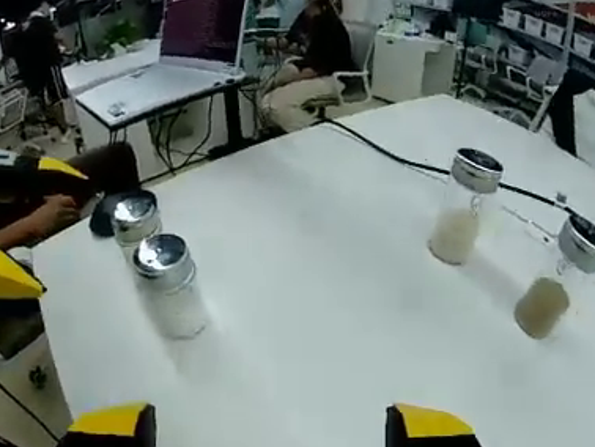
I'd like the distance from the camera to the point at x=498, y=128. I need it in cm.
Approximately 78.7 cm.
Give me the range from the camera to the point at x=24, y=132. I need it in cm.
I'd say 265.3 cm.
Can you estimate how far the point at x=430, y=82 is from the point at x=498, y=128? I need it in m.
Just about 3.147 m.
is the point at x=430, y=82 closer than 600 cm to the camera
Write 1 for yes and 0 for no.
1
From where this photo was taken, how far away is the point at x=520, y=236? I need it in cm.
Approximately 40.6 cm.
